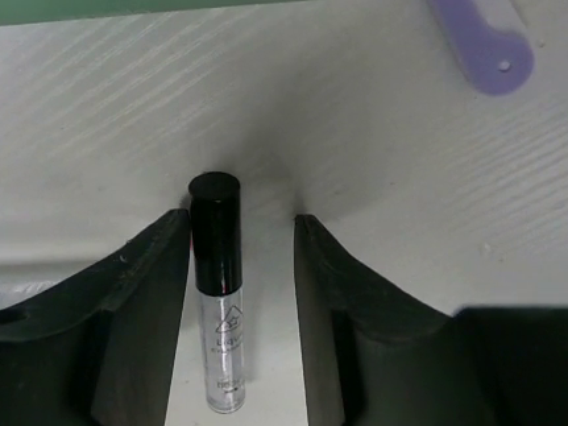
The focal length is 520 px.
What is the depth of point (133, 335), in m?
0.088
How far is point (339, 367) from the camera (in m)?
0.065
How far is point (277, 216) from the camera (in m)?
0.149
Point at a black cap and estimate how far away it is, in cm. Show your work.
Position in the image: (215, 191)
Endpoints: (193, 234), (240, 233)
Span in the image = sqrt((240 - 193)**2 + (234 - 233)**2) = 47 px
Actual span ~ 1.3 cm
Distance from the camera = focal length * actual span / span in the image = 520 * 1.3 / 47 = 14.4 cm
